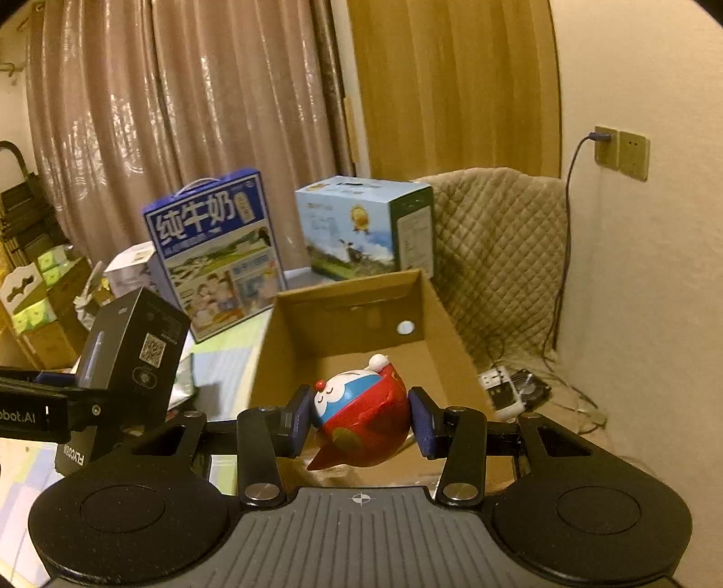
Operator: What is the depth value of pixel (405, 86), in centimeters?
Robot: 60.3
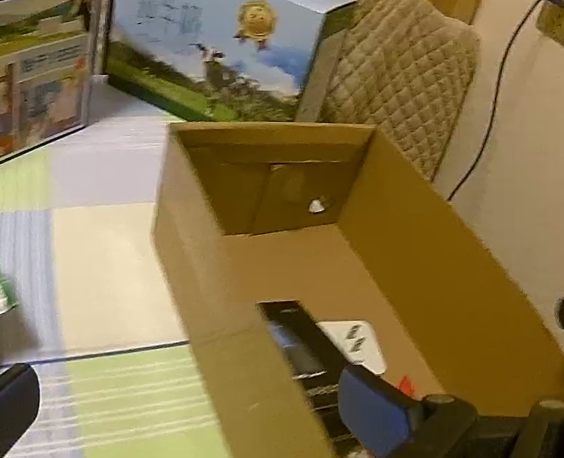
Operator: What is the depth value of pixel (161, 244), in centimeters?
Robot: 44.1
